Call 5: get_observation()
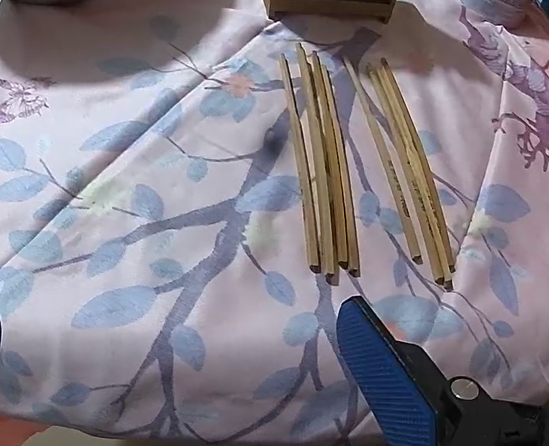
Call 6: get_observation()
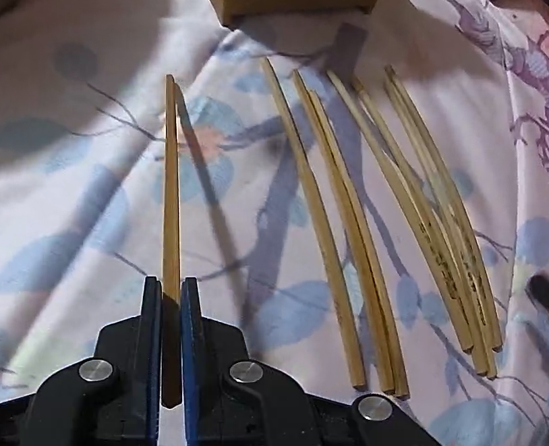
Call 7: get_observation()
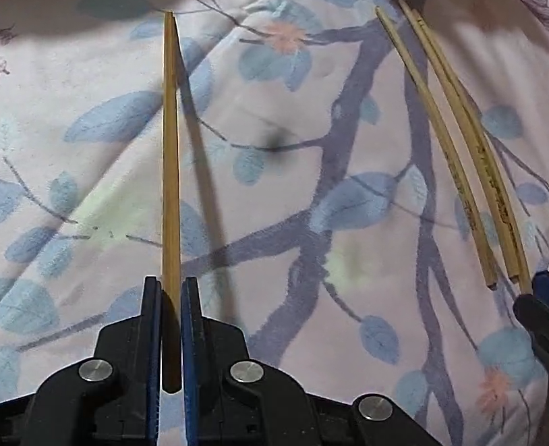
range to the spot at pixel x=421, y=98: 24.4 centimeters
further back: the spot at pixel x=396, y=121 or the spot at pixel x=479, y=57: the spot at pixel x=479, y=57
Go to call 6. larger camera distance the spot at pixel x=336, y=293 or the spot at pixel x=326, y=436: the spot at pixel x=336, y=293
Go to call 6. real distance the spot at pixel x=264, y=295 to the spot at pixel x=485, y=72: 29.4 centimeters
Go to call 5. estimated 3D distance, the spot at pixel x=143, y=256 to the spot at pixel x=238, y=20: 25.8 centimeters
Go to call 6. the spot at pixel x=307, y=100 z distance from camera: 26.0 centimeters
